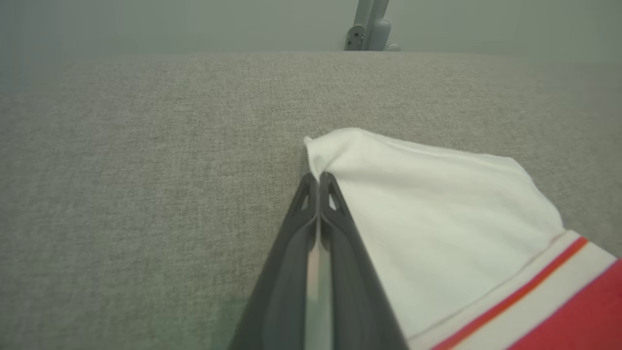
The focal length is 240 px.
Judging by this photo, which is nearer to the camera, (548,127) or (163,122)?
(163,122)

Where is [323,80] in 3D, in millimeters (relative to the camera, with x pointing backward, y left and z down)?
(-179, -9, -64)

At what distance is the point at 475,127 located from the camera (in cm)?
16.1

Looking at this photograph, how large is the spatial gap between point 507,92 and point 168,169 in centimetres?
25.6

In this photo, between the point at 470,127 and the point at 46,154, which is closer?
the point at 46,154

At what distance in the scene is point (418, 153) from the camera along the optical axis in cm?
13.6

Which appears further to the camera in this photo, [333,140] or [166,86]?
[166,86]

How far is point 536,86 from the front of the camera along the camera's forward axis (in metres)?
0.21

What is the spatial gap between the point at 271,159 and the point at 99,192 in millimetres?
86

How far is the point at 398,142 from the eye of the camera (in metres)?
0.14

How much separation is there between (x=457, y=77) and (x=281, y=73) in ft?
0.49

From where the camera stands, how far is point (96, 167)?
12.0 cm

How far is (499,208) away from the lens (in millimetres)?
120

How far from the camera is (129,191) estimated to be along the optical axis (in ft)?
0.37

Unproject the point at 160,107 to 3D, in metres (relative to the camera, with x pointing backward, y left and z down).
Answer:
(-0.149, 0.096, -0.036)

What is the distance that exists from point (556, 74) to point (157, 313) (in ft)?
1.20

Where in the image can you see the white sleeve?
(437, 218)

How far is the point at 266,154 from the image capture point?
132mm
